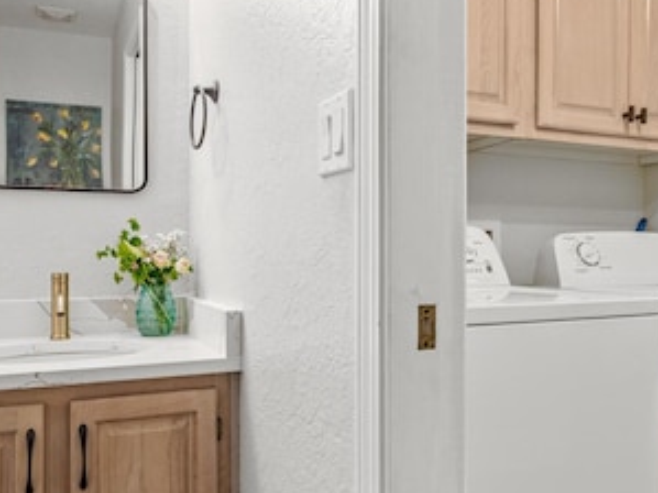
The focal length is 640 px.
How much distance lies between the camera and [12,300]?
6.08ft

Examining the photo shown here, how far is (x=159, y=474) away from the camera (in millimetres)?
1444

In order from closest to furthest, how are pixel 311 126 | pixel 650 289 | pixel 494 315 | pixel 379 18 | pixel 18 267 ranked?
pixel 379 18
pixel 311 126
pixel 494 315
pixel 18 267
pixel 650 289

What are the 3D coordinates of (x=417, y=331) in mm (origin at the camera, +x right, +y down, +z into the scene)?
(127, 123, 912)

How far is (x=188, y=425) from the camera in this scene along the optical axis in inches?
58.3

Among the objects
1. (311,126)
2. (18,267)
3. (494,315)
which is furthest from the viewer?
(18,267)

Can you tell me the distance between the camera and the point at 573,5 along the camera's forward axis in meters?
2.16

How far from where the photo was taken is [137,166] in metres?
1.99

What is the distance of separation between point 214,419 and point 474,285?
2.94 ft

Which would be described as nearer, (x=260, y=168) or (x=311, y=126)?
(x=311, y=126)

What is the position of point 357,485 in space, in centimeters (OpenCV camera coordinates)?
(4, 36, 94)

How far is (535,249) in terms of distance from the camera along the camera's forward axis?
2.48m

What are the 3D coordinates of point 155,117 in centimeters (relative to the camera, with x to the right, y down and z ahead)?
(-55, -41, 203)

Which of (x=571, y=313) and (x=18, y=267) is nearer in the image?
(x=571, y=313)

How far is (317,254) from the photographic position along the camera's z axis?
1.10m

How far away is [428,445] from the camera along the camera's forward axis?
35.9 inches

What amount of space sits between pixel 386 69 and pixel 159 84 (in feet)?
4.38

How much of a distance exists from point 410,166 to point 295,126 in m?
0.35

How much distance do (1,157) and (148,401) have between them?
908mm

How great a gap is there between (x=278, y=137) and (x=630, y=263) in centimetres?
162

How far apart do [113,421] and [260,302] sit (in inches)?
16.6

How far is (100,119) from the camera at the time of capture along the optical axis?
6.38 ft

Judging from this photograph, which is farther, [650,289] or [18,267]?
[650,289]
